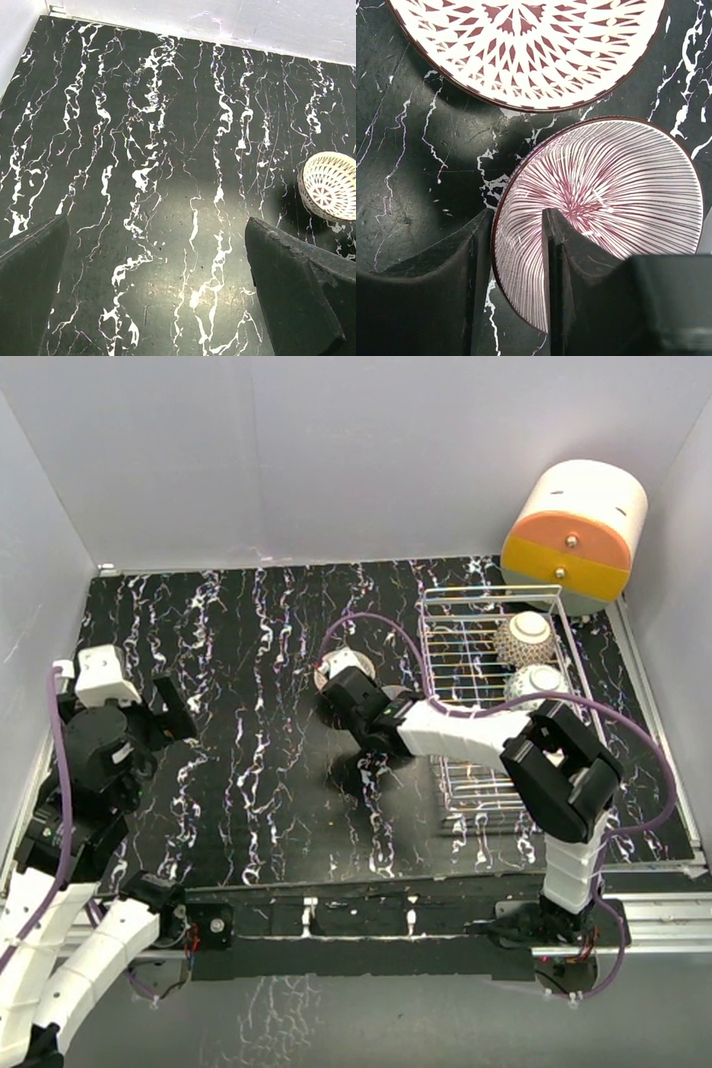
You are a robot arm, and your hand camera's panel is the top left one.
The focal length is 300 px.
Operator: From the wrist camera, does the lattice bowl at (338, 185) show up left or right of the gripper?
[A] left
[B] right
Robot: [B]
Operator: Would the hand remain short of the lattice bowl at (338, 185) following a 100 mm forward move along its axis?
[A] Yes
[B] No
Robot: [A]
